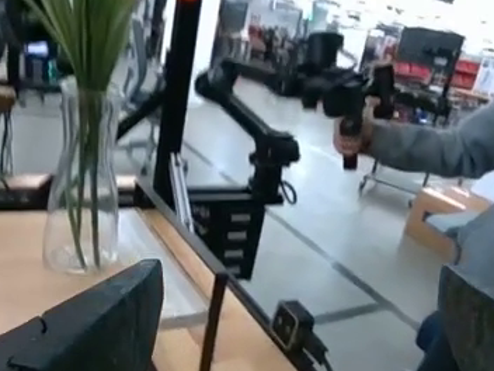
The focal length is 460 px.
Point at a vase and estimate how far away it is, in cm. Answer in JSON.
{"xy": [82, 219], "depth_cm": 35.5}
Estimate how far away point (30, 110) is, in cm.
340.2
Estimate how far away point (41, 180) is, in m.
0.863
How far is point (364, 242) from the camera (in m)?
3.215
